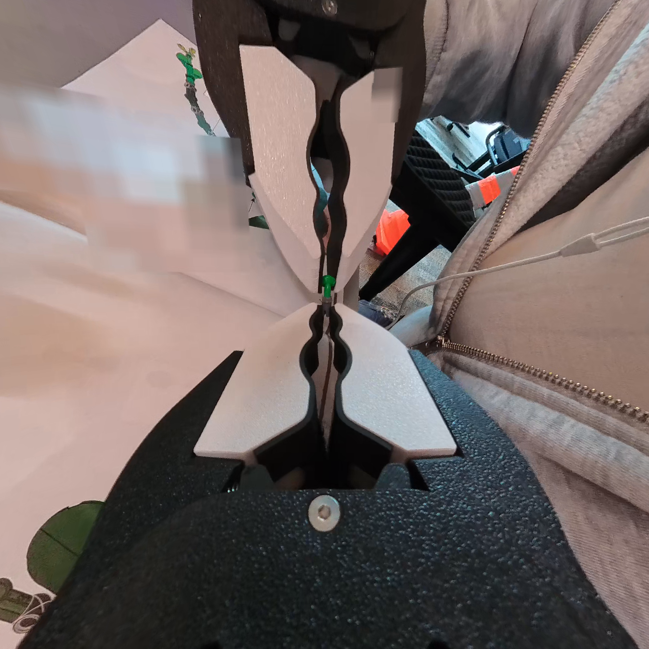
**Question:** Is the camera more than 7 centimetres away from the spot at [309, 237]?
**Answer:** Yes

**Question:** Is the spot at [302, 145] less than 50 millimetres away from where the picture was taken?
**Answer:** No

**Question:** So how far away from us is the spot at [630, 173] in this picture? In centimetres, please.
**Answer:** About 14.1 centimetres.

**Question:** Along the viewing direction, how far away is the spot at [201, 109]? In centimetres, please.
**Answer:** It's roughly 18.8 centimetres from the lens.

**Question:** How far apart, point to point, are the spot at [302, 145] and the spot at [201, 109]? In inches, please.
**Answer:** roughly 5.4 inches

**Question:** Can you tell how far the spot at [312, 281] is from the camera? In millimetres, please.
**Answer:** It's 126 millimetres away.

